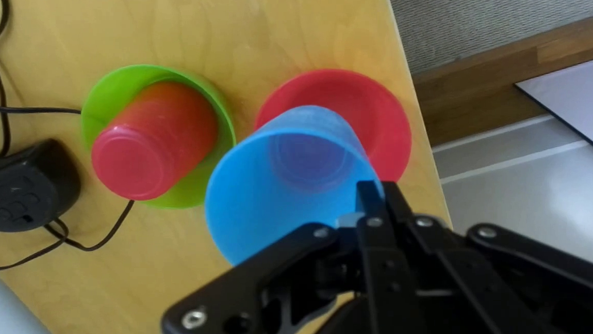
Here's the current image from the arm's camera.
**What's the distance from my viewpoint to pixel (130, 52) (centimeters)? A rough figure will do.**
31 cm.

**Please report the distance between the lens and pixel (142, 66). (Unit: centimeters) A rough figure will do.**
27 cm.

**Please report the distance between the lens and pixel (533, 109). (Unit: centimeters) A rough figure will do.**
107 cm.

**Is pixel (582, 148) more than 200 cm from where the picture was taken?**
Nope.

